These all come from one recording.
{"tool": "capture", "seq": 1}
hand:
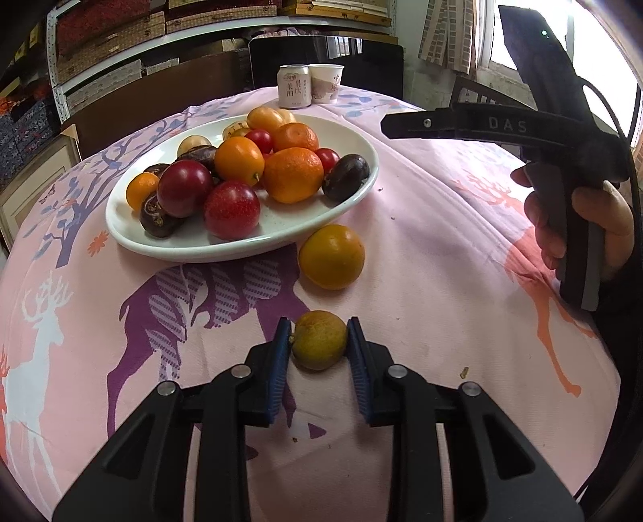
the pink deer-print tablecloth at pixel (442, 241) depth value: 17.4 centimeters
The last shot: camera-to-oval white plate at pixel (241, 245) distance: 12.2 centimeters
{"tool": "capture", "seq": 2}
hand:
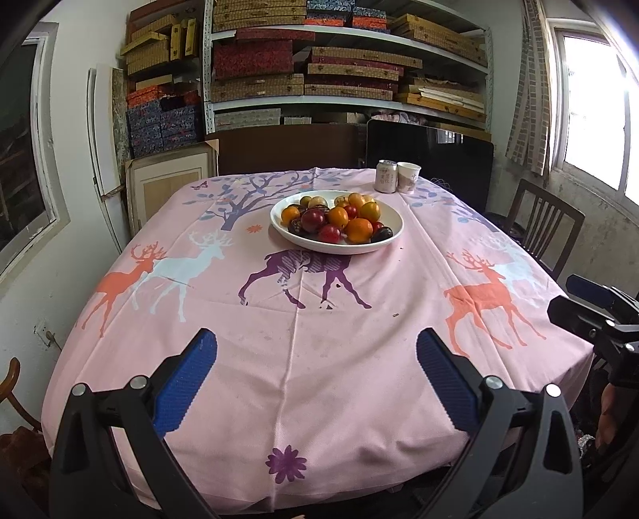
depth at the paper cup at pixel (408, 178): 65.0 centimeters
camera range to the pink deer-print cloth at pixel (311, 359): 24.3 centimeters
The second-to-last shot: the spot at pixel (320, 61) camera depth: 201.9 centimeters
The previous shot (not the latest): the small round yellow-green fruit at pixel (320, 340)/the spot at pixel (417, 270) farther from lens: the spot at pixel (417, 270)
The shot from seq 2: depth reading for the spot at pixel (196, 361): 8.7 centimeters
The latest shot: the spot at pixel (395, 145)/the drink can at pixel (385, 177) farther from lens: the spot at pixel (395, 145)
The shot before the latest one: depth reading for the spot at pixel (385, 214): 19.5 centimeters
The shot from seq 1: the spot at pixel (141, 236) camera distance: 16.0 centimeters
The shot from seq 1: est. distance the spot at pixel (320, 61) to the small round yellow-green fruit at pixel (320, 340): 295.4 centimeters
